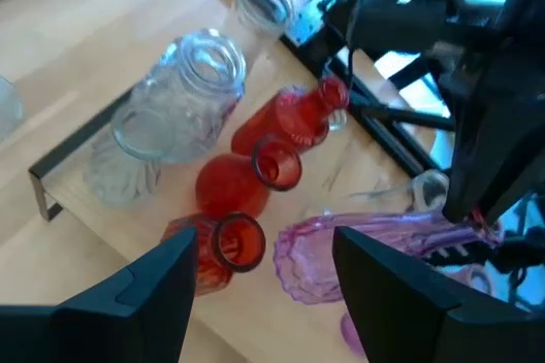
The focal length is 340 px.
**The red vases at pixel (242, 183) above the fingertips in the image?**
yes

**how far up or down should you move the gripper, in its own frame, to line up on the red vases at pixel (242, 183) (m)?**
down 0.037 metres

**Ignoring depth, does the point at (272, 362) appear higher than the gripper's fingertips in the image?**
no

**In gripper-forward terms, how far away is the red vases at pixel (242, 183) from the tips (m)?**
roughly 0.152 metres

